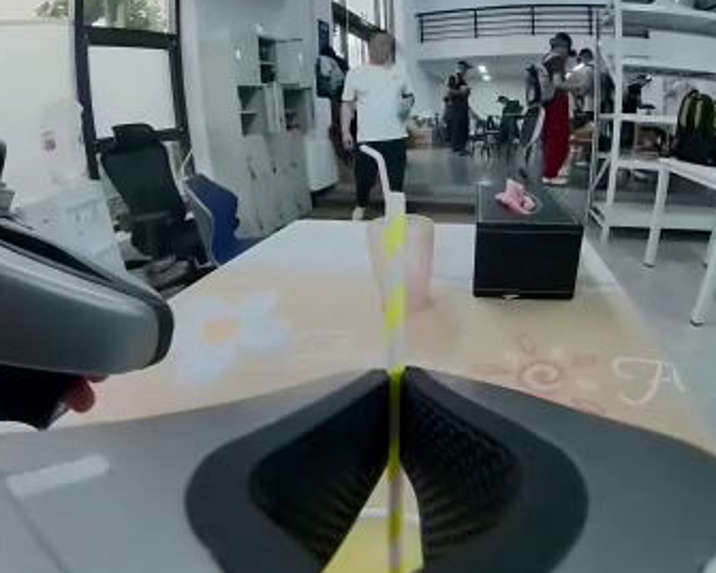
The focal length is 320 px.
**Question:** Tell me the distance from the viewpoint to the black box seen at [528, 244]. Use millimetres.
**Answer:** Roughly 333 millimetres.

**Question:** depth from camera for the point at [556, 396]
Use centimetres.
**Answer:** The depth is 24.1 centimetres.

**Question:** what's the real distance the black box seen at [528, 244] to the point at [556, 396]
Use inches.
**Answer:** ~6.7 inches

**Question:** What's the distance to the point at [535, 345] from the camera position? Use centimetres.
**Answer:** 29.6 centimetres, roughly.

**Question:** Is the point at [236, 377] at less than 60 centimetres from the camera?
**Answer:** Yes.

